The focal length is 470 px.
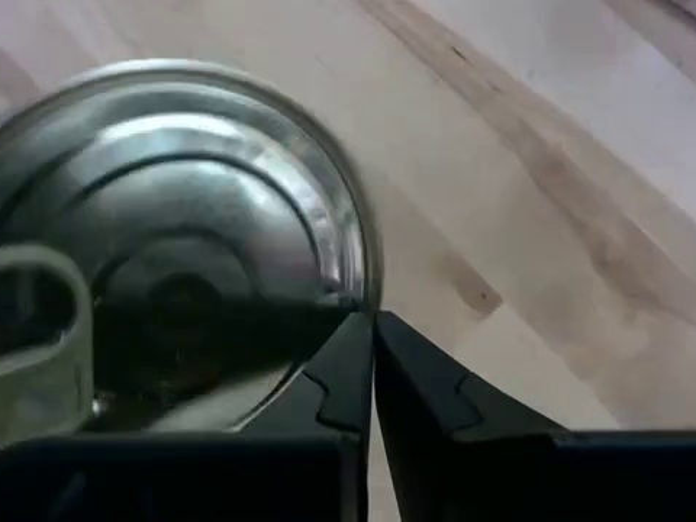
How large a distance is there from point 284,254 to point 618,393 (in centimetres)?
10.3

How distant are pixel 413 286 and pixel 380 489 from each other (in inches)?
2.34

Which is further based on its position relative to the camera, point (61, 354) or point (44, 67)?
point (44, 67)

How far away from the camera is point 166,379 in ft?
0.434

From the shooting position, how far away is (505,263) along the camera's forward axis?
141 mm

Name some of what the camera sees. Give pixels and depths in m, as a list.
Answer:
- shiny can lid (135, 261): 0.135 m

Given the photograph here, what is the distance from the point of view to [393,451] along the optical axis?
88 millimetres

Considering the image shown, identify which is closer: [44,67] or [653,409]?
[653,409]

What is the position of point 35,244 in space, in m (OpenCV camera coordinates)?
(-0.092, -0.005, 0.135)

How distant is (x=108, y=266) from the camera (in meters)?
0.135

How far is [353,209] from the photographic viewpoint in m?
0.139

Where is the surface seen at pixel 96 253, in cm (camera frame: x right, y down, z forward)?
(-7.3, -0.2, 13.5)

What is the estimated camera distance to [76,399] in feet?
0.426

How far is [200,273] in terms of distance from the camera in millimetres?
136

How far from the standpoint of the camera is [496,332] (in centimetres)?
13.9

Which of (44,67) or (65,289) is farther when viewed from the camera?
(44,67)

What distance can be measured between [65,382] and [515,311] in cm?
13.0
